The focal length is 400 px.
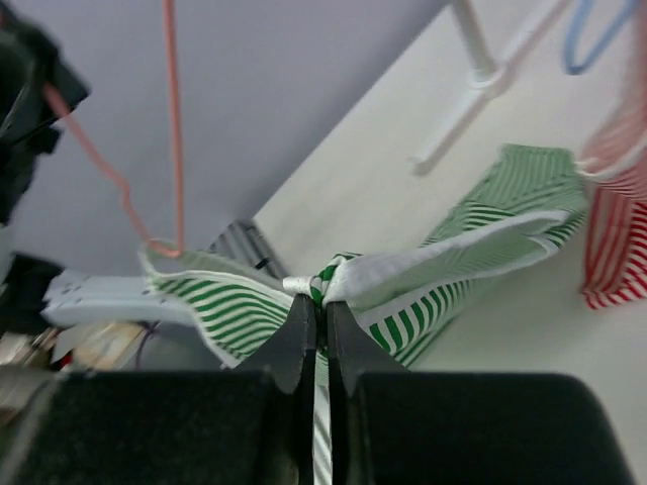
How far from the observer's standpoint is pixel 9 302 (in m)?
0.49

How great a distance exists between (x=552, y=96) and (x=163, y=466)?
636 millimetres

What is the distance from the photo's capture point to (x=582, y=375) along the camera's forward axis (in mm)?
369

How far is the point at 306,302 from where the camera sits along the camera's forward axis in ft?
0.42

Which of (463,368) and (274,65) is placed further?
(274,65)

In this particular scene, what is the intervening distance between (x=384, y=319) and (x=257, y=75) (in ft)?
2.22

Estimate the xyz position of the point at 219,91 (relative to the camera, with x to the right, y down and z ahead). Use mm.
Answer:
(-196, -282, 716)

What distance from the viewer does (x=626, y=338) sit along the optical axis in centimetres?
36.2

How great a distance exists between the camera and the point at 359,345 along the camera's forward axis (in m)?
0.09

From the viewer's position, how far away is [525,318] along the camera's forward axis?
0.42 metres

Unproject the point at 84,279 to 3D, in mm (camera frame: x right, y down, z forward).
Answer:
(-328, 44, 529)

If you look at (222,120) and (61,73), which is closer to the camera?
(61,73)

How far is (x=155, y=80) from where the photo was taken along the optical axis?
66.0cm

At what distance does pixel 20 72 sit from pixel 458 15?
50.3 cm

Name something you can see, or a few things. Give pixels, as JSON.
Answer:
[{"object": "hanger wire", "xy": [162, 248]}]

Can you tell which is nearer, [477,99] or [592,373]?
[592,373]

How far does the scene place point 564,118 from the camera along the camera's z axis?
0.51 meters

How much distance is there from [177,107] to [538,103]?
0.57 meters
